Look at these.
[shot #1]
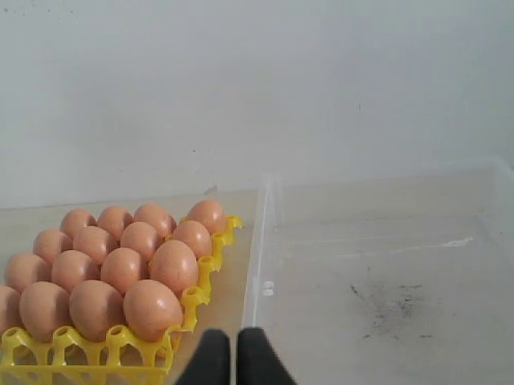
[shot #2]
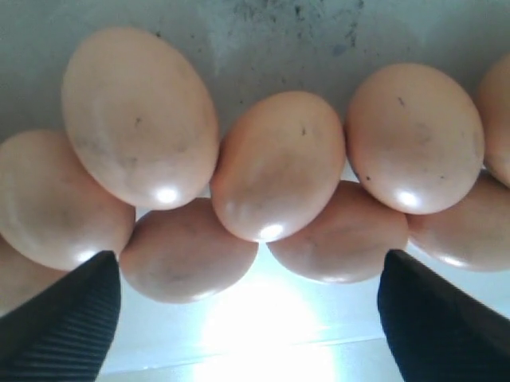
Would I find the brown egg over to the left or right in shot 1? left
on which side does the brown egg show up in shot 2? left
